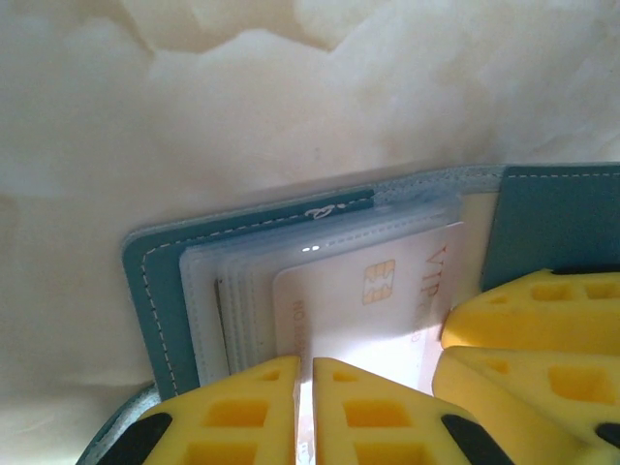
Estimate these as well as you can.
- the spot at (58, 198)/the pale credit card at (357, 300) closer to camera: The spot at (58, 198)
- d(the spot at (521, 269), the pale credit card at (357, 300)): 0.062 meters
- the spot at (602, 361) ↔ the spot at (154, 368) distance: 0.095 meters
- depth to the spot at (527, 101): 0.110 meters
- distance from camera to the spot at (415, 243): 0.095 meters
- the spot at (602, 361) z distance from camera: 0.076 meters
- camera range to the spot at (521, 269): 0.120 meters
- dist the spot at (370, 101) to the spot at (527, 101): 0.056 meters
